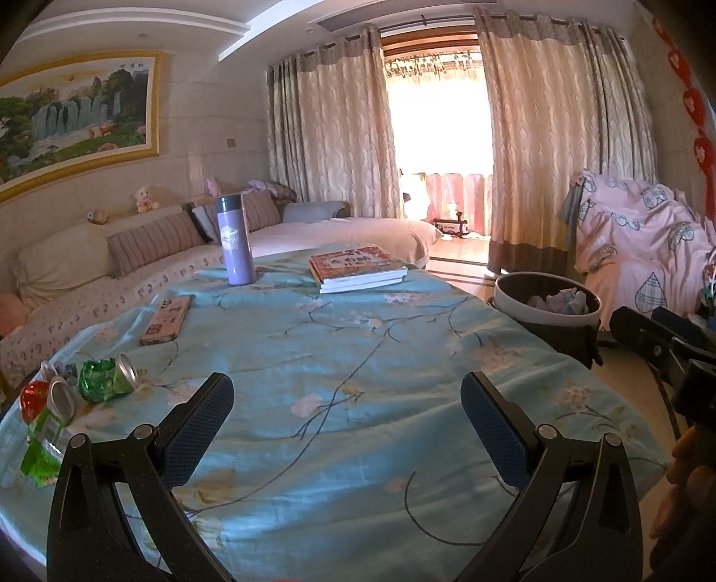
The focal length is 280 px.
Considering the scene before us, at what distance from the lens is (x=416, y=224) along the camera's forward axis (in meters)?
1.80

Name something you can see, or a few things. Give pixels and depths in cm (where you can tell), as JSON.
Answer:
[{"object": "sofa", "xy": [134, 269], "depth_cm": 140.0}, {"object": "blue floral tablecloth", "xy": [358, 358], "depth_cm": 30.3}, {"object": "round trash bin", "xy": [548, 308]}, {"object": "crushed green can", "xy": [107, 378]}, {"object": "purple thermos", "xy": [235, 241], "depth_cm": 52.9}, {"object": "flat patterned box", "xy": [166, 320], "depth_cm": 41.8}]

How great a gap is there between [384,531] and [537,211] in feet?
7.04

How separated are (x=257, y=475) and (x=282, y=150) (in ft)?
9.62

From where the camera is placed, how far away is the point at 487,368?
0.842 ft

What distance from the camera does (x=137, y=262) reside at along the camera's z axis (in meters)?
1.43

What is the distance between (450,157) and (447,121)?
0.47 metres

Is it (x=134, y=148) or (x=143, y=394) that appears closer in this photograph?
(x=143, y=394)

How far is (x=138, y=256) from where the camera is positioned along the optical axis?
1.45 metres

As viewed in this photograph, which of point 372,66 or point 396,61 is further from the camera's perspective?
point 396,61

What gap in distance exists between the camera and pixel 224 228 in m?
0.52

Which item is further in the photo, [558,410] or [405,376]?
[405,376]

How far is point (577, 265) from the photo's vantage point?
1121 millimetres

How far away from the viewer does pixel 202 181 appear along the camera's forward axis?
82.57 inches

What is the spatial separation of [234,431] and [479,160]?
11.183 ft

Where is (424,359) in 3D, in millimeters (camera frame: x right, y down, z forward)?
(87, 71, 289)

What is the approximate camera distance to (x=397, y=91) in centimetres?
260.9

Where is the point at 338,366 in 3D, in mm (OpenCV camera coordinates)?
(-6, 78, 294)
